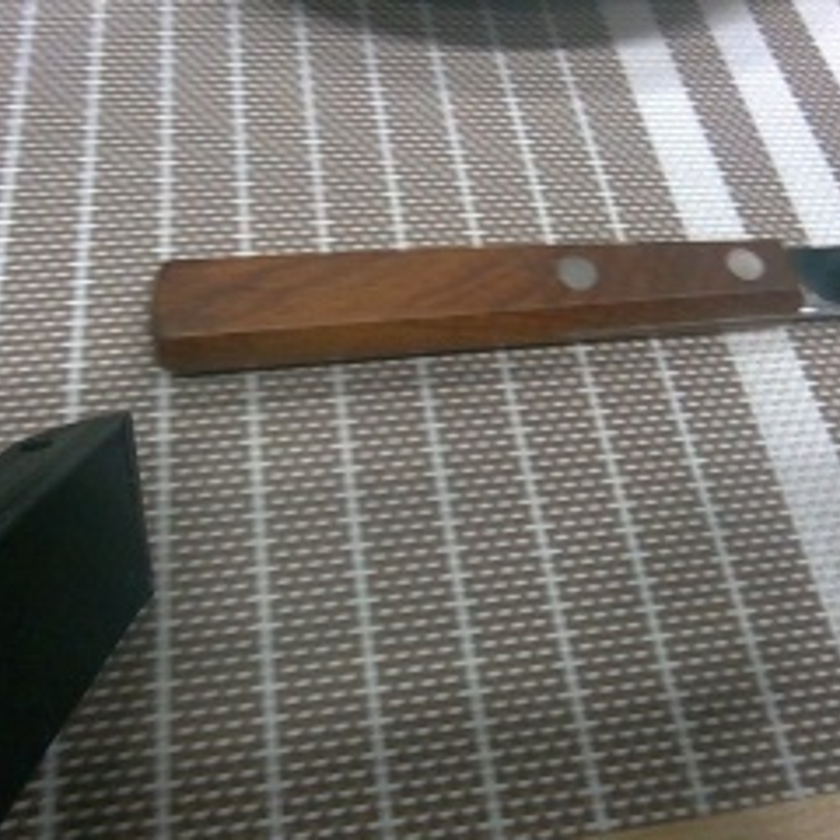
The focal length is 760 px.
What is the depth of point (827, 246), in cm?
12.9
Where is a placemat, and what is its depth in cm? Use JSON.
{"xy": [523, 621], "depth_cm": 10.1}
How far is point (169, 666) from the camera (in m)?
0.094
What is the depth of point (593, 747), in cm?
9.5
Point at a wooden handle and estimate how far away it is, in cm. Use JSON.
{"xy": [369, 306], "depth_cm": 10.9}
